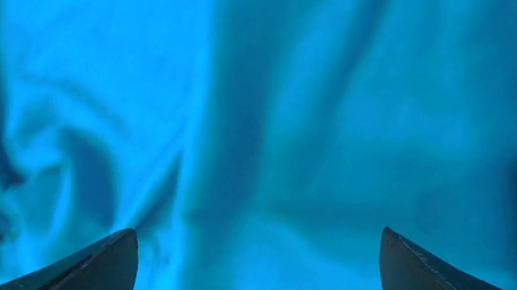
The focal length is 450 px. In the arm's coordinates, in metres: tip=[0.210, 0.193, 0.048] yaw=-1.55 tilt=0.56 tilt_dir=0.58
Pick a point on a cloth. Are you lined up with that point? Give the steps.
Cloth: at (259, 93)
Where the gripper would land: (288, 198)
Offset right in the image ≈ -0.011 m
Offset up in the image ≈ 0.042 m
Image right, in the arm's axes = (cos(yaw), sin(yaw)) = (cos(-1.55), sin(-1.55)) = (0.021, -1.000)
Image up, in the arm's axes = (-sin(yaw), cos(yaw)) = (1.000, 0.021)
Move = offset right × image right + offset up × image up = -0.011 × (0.021, -1.000) + 0.042 × (1.000, 0.021) = (0.042, 0.012) m
New position = tip + move = (0.210, 0.193) + (0.042, 0.012) = (0.252, 0.205) m
Length of the move = √(0.042² + 0.012²) = 0.044 m
Lined up (within 0.02 m)? 0.044 ≥ 0.02, so no
